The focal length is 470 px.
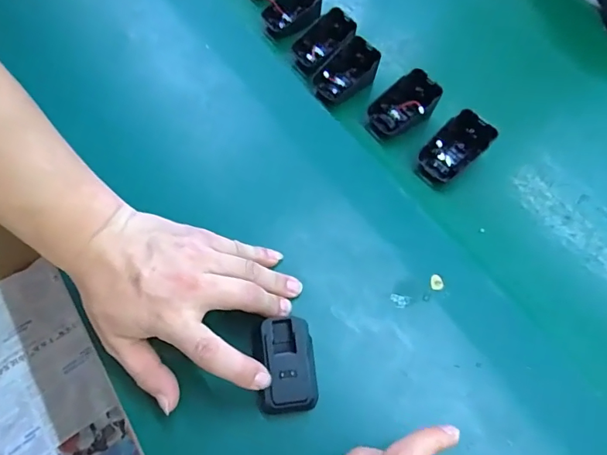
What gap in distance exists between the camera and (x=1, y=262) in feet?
1.97

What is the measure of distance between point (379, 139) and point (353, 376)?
0.24 meters

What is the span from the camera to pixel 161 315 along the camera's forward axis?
311mm

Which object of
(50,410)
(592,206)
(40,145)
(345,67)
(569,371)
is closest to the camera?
(40,145)

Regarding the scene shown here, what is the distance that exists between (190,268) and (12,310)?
44.5 cm

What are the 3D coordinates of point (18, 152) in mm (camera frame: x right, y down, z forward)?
(-177, -46, 283)

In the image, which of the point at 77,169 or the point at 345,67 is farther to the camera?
the point at 345,67

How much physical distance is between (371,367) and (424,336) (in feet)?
0.16

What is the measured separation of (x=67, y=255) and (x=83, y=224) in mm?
24

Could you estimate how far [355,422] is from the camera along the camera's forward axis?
1.109ft

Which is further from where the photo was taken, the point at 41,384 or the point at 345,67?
the point at 41,384

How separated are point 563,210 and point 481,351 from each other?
171mm

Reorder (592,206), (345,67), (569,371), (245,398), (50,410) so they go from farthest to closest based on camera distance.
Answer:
1. (50,410)
2. (345,67)
3. (592,206)
4. (569,371)
5. (245,398)

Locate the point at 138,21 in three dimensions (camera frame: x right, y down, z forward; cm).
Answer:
(-19.9, -24.9, 55.6)

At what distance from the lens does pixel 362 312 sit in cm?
38.1

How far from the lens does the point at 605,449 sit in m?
0.34

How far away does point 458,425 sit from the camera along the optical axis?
13.44 inches

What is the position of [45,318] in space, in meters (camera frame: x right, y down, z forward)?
(-0.346, 0.122, 0.612)

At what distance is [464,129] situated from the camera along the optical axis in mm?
453

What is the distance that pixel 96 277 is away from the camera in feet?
1.04

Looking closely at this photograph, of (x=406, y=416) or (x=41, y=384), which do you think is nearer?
(x=406, y=416)

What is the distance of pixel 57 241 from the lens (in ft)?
1.01

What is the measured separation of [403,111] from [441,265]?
17.2 cm
